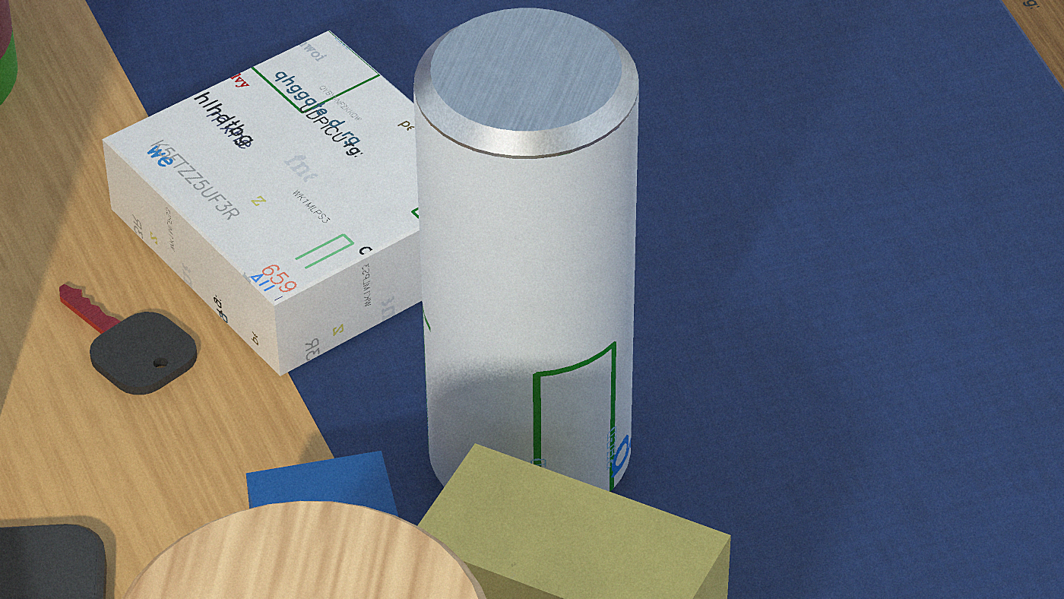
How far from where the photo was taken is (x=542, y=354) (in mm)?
776

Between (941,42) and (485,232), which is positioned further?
(941,42)

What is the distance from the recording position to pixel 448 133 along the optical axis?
736 millimetres

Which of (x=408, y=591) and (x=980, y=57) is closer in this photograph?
(x=408, y=591)

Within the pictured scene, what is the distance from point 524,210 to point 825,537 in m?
0.137

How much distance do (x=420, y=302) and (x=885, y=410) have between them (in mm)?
132

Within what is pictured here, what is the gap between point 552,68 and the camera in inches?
29.40

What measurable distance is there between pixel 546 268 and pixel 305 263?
0.116m

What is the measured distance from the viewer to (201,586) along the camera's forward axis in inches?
24.62

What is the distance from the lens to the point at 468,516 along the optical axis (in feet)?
2.508

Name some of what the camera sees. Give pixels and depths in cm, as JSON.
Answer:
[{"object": "key", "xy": [134, 346], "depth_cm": 86.6}, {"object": "box", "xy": [282, 198], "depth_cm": 87.1}]

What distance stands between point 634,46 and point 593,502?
0.232 metres

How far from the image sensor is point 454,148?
0.737 metres

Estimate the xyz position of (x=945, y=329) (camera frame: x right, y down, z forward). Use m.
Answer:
(0.114, 0.008, 0.874)

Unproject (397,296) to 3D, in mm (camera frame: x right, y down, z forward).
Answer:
(-37, -1, 874)

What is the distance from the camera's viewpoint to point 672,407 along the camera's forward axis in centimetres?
85.3

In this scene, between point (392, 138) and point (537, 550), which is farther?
point (392, 138)

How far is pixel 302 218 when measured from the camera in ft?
2.840
